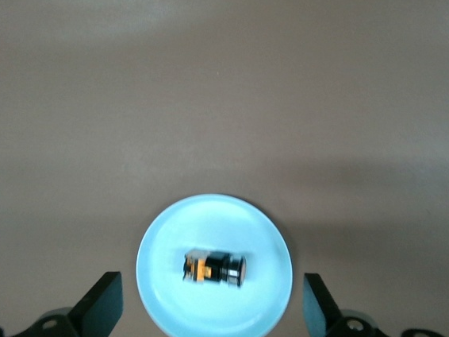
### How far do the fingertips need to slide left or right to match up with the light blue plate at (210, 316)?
left by 1.6 centimetres

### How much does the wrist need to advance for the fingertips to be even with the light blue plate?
20.1 centimetres

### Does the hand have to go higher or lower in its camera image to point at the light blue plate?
down

